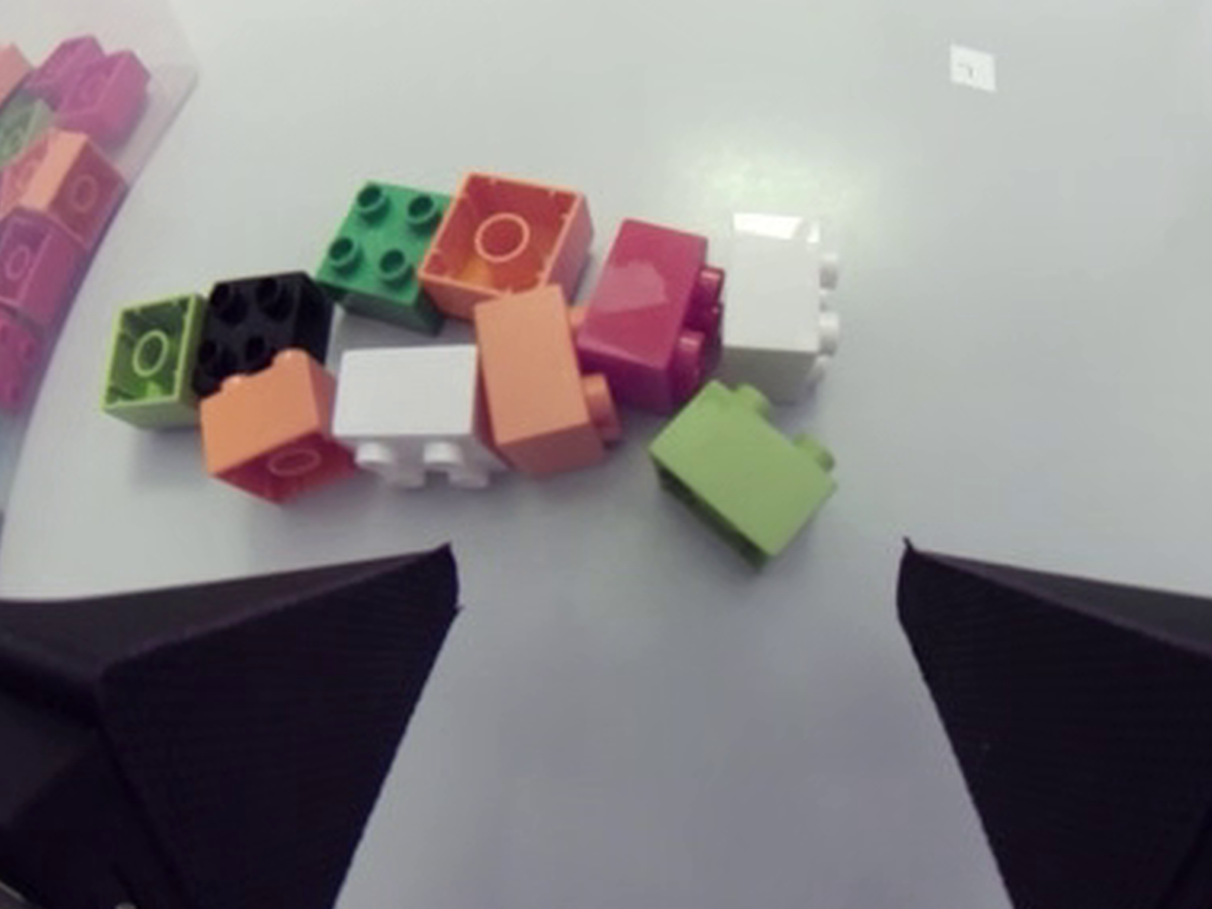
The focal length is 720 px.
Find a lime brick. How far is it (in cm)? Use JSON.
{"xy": [744, 467], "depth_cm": 13.3}
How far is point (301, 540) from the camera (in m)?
0.163
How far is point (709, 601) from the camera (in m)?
0.154
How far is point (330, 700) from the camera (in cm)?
6.8
